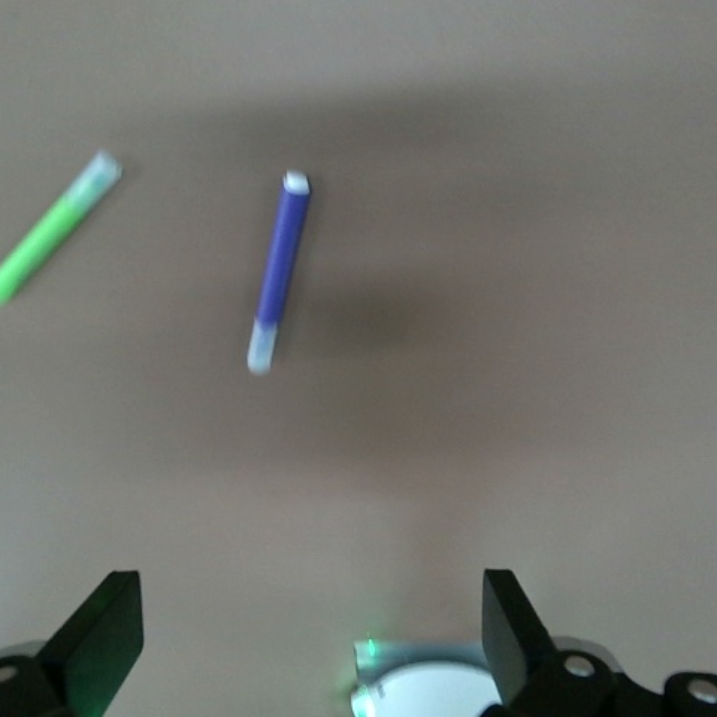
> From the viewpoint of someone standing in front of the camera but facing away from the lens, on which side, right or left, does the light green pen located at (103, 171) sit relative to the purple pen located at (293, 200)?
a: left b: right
a: left
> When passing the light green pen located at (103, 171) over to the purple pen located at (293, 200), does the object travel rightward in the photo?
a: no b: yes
b: yes
